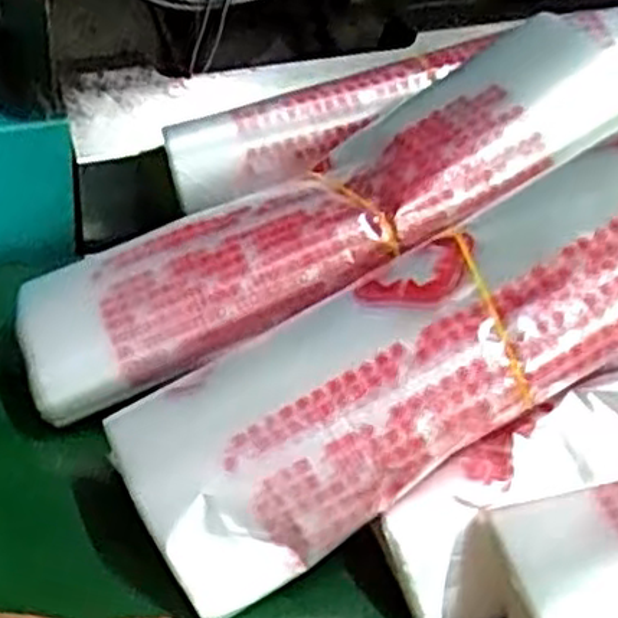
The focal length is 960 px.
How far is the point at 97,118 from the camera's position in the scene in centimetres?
53.0

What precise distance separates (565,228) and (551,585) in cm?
14.7

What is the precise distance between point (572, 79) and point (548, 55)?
1.8 centimetres

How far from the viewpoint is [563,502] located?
36.1cm

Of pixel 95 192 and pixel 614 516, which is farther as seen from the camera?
pixel 95 192

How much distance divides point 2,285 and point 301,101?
0.643 feet

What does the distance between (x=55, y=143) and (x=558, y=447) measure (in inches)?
11.77

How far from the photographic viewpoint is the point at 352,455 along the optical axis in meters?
0.364

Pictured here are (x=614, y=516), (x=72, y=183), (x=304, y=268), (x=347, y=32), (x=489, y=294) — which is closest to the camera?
(x=614, y=516)

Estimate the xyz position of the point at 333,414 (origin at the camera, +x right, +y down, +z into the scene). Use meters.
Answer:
(0.009, 0.040, 0.370)

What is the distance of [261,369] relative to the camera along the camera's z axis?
388mm

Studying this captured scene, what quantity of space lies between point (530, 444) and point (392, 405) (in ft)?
0.206

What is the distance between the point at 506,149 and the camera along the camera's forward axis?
45.0 cm

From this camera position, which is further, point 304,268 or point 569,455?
point 304,268

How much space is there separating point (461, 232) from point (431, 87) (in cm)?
11.7

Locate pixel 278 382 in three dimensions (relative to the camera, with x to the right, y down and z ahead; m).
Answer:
(-0.012, 0.029, 0.379)

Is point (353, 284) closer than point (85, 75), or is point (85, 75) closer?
point (353, 284)

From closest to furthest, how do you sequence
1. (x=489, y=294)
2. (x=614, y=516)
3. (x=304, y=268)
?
(x=614, y=516) → (x=489, y=294) → (x=304, y=268)

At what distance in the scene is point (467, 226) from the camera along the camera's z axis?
0.416 meters

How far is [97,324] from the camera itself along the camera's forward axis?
17.12 inches

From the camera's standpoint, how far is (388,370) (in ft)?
1.220

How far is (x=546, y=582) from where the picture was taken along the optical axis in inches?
13.54

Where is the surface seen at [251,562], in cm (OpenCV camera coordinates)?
(-2.2, 9.7, 36.4)
